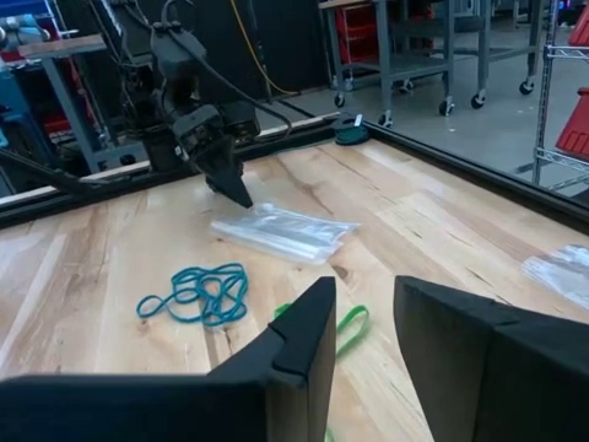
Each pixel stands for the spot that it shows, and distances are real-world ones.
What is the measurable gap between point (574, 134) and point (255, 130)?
1.19 m

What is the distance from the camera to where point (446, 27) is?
116.09 inches

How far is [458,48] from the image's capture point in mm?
3379

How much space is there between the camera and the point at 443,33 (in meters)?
3.06

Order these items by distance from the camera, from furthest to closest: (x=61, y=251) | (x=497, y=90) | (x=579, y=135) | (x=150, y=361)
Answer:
(x=497, y=90), (x=579, y=135), (x=61, y=251), (x=150, y=361)

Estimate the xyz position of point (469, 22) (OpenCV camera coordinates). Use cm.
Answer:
(138.0, -156.5, 301.5)

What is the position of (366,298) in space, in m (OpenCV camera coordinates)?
(0.062, 0.067, 0.339)

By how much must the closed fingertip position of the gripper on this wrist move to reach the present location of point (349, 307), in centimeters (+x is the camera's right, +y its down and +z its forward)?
(2.7, 5.4, 22.6)

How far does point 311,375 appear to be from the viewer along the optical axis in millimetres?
59

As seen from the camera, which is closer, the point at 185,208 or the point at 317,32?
the point at 185,208

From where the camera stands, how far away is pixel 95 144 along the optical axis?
2730 mm

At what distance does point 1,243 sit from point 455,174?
2.149 ft

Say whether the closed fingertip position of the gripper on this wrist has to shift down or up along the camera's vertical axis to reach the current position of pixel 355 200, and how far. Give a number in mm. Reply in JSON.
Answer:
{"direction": "up", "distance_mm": 45}

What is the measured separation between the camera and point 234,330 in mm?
337

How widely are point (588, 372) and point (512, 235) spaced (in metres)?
0.39

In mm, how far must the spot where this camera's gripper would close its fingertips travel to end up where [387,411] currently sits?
171

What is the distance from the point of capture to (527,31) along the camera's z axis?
3545mm

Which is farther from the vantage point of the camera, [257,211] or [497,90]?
[497,90]

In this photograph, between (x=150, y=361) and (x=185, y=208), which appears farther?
(x=185, y=208)

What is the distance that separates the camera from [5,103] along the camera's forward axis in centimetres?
225.7

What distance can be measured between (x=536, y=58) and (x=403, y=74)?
1.29 meters

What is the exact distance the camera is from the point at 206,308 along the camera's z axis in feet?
1.21

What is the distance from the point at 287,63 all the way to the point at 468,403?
456.0 centimetres

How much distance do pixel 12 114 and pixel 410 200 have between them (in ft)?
8.26

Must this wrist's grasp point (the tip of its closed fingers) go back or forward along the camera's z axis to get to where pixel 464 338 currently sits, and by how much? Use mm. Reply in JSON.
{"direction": "back", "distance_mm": 41}

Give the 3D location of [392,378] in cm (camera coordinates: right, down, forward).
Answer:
(6.6, 10.6, 26.2)

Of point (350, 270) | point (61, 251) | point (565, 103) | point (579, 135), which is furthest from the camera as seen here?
point (565, 103)
